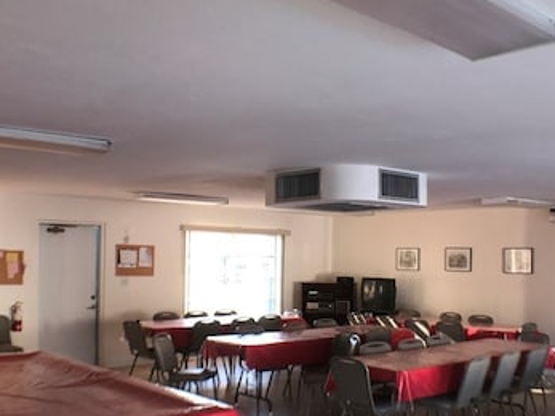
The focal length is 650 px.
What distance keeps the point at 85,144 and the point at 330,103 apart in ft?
6.76

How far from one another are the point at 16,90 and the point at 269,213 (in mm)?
8326

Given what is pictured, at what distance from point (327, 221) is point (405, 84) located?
9516 millimetres

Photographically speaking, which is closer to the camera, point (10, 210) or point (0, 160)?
point (0, 160)

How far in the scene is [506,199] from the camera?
8397 mm

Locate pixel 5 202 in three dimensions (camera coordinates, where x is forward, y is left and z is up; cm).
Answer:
(914, 362, 6)

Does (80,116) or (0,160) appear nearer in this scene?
(80,116)

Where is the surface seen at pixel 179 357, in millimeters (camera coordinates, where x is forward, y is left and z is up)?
(9789, 1447, -2251)

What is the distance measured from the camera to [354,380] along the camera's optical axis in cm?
514

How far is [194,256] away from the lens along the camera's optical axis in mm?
10794

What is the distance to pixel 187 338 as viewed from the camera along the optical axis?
27.6ft

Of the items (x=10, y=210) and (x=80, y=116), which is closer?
(x=80, y=116)

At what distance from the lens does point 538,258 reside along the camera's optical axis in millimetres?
9510

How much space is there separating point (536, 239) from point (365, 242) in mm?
3359

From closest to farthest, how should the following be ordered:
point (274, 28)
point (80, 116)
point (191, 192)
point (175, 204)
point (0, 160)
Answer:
1. point (274, 28)
2. point (80, 116)
3. point (0, 160)
4. point (191, 192)
5. point (175, 204)

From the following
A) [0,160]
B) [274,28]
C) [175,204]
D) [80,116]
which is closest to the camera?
[274,28]

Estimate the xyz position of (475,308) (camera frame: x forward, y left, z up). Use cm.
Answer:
(1022, -324, -163)

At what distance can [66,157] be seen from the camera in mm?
5722

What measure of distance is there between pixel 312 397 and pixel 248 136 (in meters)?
3.45

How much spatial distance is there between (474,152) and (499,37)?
278 cm

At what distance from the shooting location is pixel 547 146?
4.56 m

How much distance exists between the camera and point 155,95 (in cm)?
347

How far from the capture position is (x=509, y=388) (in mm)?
5861
